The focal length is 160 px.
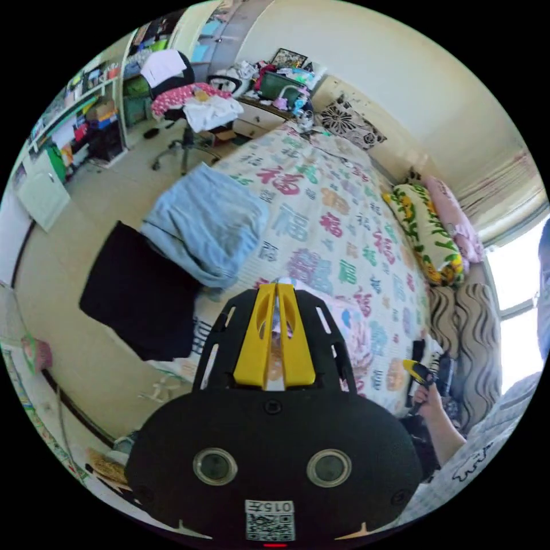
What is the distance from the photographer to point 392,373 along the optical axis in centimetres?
47.3

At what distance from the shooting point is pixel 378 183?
0.974 m

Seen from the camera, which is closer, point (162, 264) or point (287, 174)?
point (162, 264)

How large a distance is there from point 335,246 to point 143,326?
1.942 feet

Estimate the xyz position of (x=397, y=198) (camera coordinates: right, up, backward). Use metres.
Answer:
(0.894, 0.604, -0.891)

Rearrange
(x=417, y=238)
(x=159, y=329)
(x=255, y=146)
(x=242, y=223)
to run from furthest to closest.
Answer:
(x=417, y=238) > (x=255, y=146) > (x=242, y=223) > (x=159, y=329)

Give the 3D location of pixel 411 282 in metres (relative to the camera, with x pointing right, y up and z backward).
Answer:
(0.755, -0.012, -0.712)

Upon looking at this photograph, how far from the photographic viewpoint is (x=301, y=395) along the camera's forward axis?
0.049 m

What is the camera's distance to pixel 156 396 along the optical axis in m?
0.480

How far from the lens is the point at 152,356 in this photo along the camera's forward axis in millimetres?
250

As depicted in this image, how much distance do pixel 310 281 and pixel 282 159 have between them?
584mm

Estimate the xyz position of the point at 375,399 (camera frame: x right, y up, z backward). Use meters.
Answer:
(0.345, -0.413, -0.404)

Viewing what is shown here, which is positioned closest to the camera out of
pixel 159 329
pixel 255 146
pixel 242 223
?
pixel 159 329

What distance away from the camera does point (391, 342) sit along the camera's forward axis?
51.1cm

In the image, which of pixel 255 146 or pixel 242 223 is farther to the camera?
pixel 255 146

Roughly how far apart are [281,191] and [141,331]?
576mm

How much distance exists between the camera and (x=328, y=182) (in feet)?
2.236

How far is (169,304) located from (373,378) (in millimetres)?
639

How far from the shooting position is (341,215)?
24.32 inches

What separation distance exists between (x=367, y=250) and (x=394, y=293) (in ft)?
0.760

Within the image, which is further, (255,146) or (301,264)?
(255,146)

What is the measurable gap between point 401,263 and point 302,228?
0.633m

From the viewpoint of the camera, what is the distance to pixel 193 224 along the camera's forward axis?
0.281 m
